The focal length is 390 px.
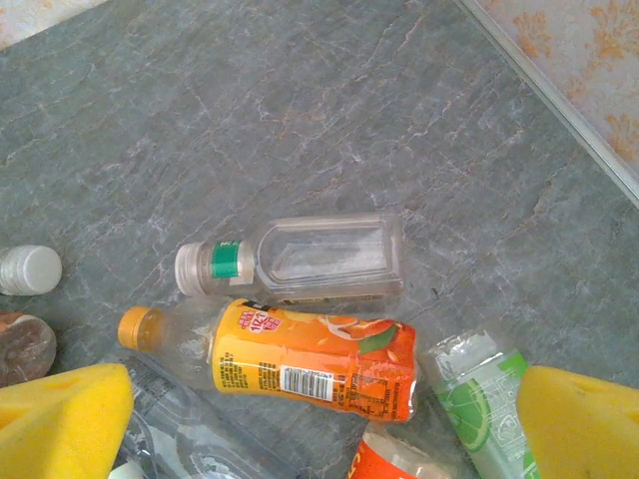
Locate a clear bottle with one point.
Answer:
(319, 254)

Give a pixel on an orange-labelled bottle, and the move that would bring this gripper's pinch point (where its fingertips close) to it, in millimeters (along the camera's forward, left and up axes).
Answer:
(311, 364), offset (140, 8, -42)

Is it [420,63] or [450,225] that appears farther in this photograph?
[420,63]

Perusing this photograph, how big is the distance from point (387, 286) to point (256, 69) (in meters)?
0.27

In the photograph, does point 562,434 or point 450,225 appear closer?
point 562,434

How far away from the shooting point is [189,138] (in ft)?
1.22

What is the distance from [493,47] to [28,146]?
1.539 ft

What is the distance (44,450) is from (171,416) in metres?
0.20

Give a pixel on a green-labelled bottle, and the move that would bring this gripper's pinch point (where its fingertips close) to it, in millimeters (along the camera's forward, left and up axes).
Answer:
(479,409), offset (124, -87, -62)

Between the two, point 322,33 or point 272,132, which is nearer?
point 272,132

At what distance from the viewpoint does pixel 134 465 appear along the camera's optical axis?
0.818ft

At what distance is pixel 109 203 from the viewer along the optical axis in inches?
14.14

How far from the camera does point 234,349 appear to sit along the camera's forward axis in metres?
0.24

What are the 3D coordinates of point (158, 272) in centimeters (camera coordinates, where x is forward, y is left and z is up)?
(33.1, 14.0, -3.1)

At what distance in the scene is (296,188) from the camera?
13.41 inches

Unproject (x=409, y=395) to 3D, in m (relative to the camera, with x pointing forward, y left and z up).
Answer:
(0.224, -0.050, -0.092)

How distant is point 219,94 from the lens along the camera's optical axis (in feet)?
1.26

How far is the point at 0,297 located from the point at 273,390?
0.27 metres

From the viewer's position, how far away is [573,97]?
0.35 m

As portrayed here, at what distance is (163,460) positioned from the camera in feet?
0.79
